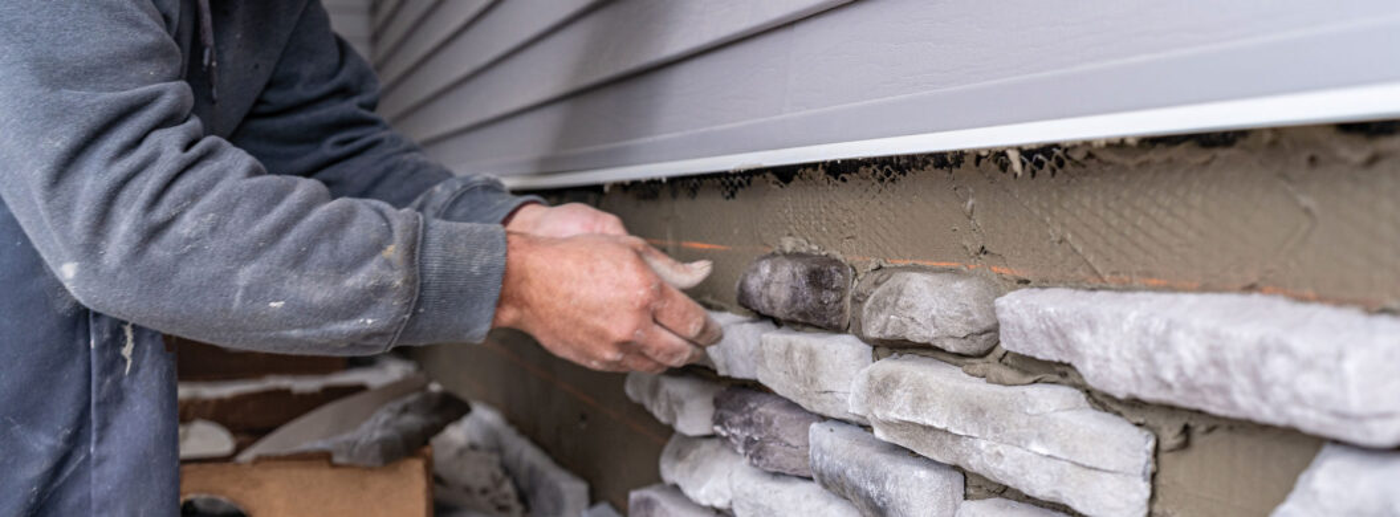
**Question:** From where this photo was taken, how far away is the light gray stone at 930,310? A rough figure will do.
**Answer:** Somewhere near 47 inches.

